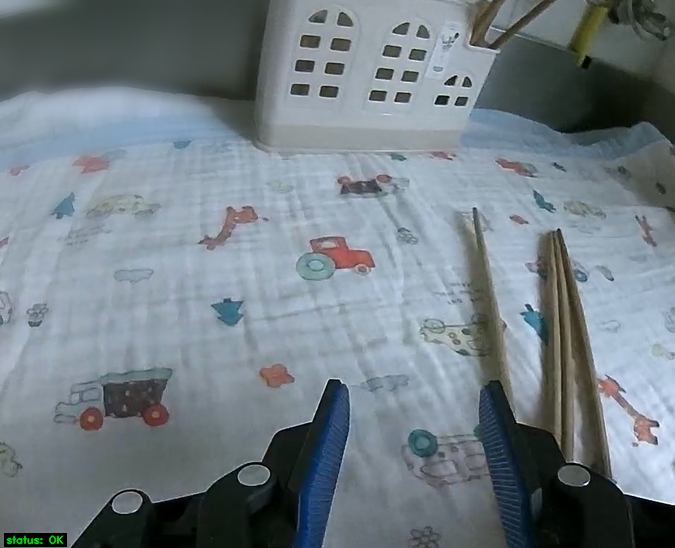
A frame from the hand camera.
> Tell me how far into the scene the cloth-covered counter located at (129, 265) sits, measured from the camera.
22.2cm.
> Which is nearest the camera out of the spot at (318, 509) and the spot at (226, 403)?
The spot at (318, 509).
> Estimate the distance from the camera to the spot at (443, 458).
16.9cm.
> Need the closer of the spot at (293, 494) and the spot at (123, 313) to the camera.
The spot at (293, 494).
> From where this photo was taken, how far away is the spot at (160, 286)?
21.5cm.
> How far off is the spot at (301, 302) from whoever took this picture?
22.3cm.
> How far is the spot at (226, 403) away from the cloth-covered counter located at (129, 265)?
10.2cm.
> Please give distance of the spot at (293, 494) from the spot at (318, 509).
0.8cm.
